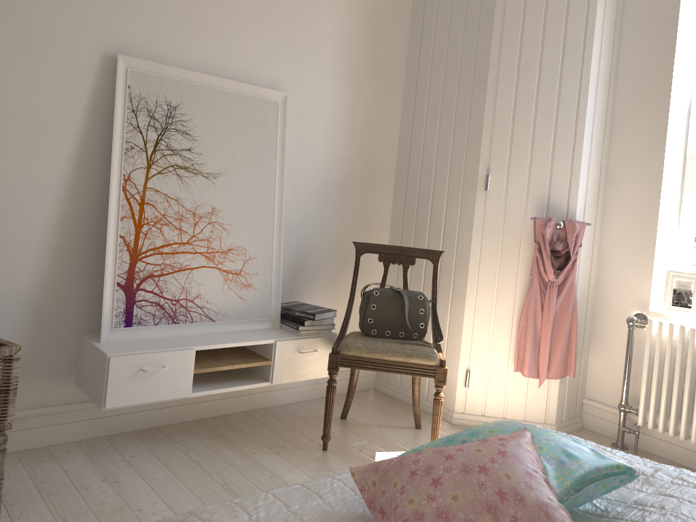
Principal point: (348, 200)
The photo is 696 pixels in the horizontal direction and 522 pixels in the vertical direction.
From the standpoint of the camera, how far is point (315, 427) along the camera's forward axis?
288 centimetres

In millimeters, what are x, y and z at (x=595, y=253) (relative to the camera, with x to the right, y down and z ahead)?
(1341, 288, 3245)

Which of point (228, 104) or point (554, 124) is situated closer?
point (228, 104)

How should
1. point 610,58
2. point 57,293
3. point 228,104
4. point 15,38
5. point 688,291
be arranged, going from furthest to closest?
point 610,58
point 688,291
point 228,104
point 57,293
point 15,38

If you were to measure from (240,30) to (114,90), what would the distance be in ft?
2.24

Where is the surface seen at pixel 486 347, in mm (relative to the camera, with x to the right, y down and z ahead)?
(719, 765, 3119)

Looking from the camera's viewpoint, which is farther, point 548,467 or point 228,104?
point 228,104

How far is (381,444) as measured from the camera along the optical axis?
9.05 feet

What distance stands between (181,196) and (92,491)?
117cm

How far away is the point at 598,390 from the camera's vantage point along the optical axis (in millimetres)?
3220

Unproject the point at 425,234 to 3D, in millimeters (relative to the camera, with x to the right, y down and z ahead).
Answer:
(437, 192, 3370)

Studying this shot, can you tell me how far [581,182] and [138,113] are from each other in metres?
2.18

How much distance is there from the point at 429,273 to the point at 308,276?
67 cm

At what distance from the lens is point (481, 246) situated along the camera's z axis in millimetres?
3124

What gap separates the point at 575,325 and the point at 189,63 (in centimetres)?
228

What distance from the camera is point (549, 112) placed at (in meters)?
3.10

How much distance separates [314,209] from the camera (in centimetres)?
321

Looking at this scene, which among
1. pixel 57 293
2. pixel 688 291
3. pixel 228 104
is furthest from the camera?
pixel 688 291

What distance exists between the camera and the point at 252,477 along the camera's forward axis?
2.32 m

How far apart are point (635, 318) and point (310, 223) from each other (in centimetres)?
171

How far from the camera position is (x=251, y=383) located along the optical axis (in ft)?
8.74

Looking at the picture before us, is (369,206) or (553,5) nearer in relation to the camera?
(553,5)

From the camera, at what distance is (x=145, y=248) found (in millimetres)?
2510
